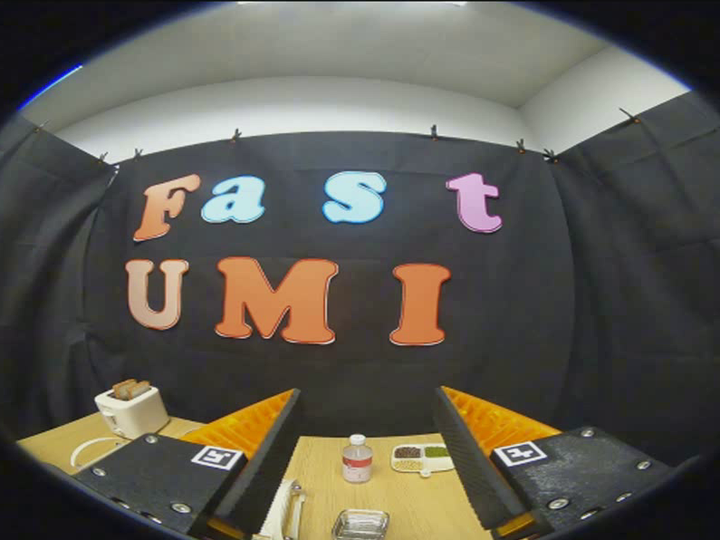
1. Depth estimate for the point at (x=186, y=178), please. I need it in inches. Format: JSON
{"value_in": 24.9}
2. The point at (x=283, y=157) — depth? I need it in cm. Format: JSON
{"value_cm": 64.7}
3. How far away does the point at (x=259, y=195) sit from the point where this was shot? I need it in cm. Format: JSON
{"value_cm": 63.2}
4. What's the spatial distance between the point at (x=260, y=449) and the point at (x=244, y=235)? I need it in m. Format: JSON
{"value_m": 0.624}
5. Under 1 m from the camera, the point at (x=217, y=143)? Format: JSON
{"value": true}
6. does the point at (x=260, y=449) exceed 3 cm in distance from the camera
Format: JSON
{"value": true}
